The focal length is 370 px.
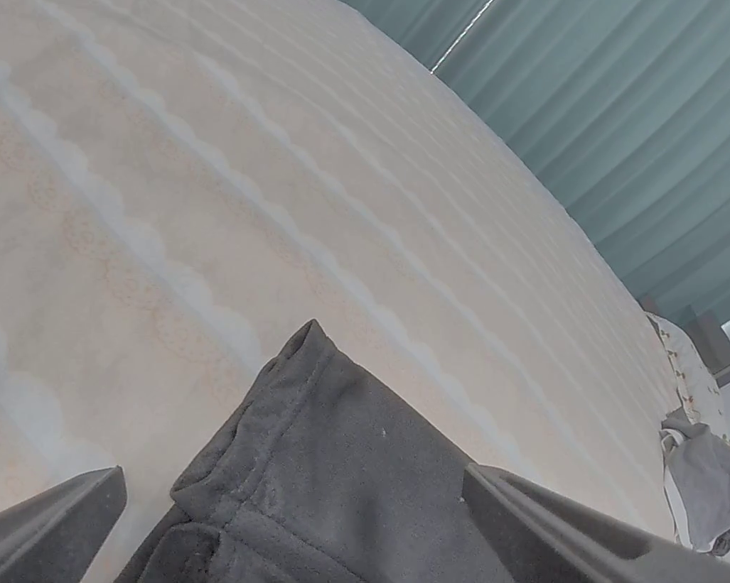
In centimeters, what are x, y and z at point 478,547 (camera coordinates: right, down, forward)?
(6.1, 12.5, 16.0)

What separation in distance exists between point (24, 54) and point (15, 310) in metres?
0.177

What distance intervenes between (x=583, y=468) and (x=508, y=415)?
12.2 centimetres

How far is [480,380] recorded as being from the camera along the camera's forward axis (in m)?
0.243

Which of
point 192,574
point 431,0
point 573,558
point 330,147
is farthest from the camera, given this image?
point 431,0

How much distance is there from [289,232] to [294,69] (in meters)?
0.258

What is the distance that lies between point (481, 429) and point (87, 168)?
25.7 centimetres

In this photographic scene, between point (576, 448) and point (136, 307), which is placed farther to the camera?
point (576, 448)

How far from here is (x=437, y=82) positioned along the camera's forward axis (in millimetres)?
1016

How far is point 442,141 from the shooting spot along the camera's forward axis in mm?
551

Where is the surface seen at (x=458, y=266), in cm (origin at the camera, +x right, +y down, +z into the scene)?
(8.0, -2.1, 31.7)

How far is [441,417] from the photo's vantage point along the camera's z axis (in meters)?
0.199

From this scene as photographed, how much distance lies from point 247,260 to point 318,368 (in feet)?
0.217

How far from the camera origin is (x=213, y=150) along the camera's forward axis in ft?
0.655

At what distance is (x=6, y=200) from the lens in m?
0.102

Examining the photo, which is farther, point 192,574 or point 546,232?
point 546,232

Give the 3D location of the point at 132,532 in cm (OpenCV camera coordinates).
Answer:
(-6.5, 7.2, 8.1)

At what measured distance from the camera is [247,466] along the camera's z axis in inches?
4.00

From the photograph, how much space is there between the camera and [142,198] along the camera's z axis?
0.149 metres

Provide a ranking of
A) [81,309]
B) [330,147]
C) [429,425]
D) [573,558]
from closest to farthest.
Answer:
[573,558], [81,309], [429,425], [330,147]

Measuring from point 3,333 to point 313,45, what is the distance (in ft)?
1.743

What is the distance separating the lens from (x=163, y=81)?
0.205 m

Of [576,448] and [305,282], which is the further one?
[576,448]
